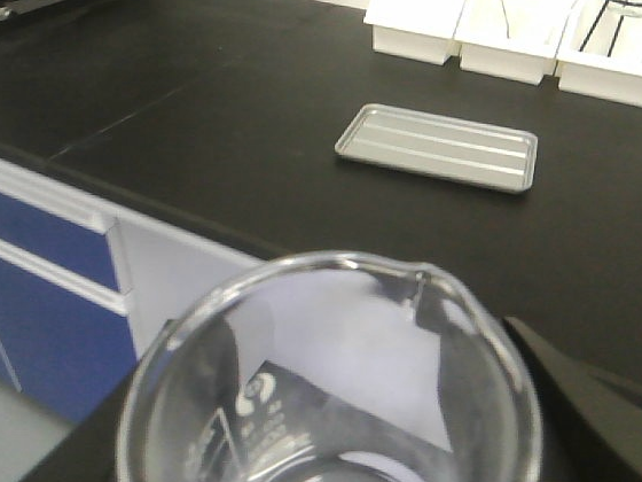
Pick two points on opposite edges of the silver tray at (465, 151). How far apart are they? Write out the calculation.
Actual size ≈ 23.6 cm
Edges: (346, 129), (533, 164)
Apparent size = √((533 - 346)² + (164 - 129)²) = 190 px
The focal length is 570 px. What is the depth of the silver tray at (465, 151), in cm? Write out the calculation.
Distance from the camera = focal length · actual size / apparent size = 570 · 23.6 / 190 = 70.8 cm
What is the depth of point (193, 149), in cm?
70.4
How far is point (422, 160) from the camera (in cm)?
69.1
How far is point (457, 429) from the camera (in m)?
0.108
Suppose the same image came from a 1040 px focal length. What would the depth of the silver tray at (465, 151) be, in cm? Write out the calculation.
Distance from the camera = focal length · actual size / apparent size = 1040 · 23.6 / 190 = 129.2 cm
